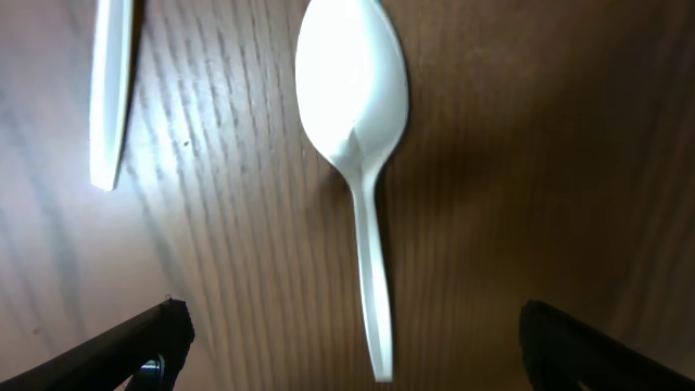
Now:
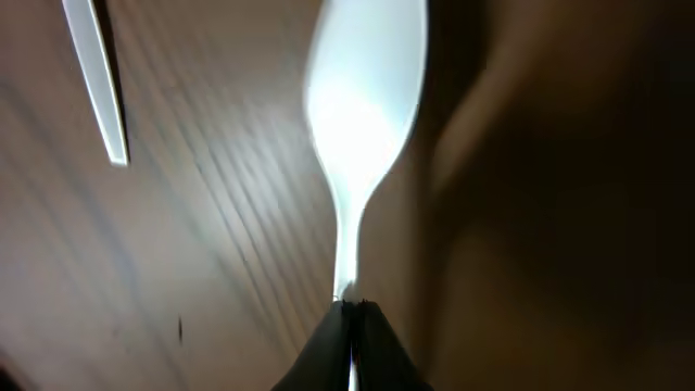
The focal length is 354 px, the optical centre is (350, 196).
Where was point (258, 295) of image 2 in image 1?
[211, 328]
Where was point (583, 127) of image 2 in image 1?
[499, 266]
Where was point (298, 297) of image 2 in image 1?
[248, 335]
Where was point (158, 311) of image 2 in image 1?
[96, 323]
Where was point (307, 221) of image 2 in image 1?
[278, 280]
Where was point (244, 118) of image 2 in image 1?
[248, 191]
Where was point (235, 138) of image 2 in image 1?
[233, 203]
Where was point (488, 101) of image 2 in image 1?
[444, 233]
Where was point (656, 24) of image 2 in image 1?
[556, 219]
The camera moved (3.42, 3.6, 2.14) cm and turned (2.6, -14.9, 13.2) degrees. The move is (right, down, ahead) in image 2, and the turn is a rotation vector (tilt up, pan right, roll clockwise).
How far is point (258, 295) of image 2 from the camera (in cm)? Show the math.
In image 1: (211, 328)
Lens distortion: small
Corrected for the turn = (211, 328) rotated by (-2.6, 14.9, -13.2) degrees = (341, 356)
Disparity in x = 341 - 258 = 83 px
Pixels from centre = 341 - 350 = -9 px
Depth = (focal length × move right - pixels from centre × move ahead) / disparity = (354 × 3.42 - (-9) × 2.14) / 83 = (1210.68 - (-19.26)) / 83 = 1229.94 / 83 = 14.8 cm
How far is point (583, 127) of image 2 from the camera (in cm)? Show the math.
In image 1: (499, 266)
Lens distortion: small
Corrected for the turn = (499, 266) rotated by (-2.6, 14.9, -13.2) degrees = (643, 242)
Disparity in y = 242 - 127 = 115 px
Pixels from centre = 242 - 196 = 46 px
Depth = (focal length × move down - pixels from centre × move ahead) / disparity = (354 × 3.6 - 46 × 2.14) / 115 = (1274.4 - 98.44) / 115 = 1175.96 / 115 = 10.2 cm
